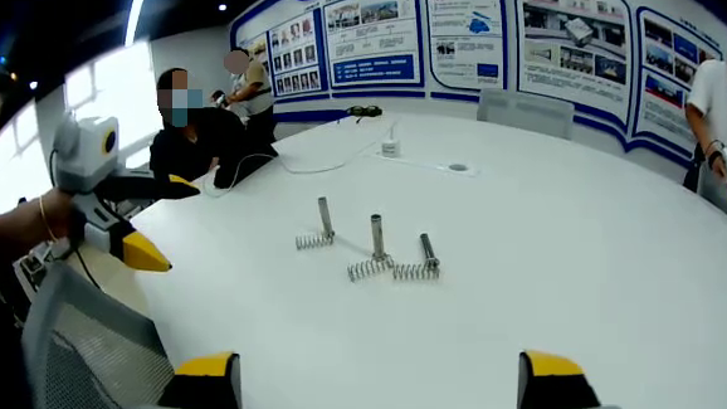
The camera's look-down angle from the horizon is 28 degrees.
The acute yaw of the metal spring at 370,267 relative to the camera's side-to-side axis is 18 degrees.
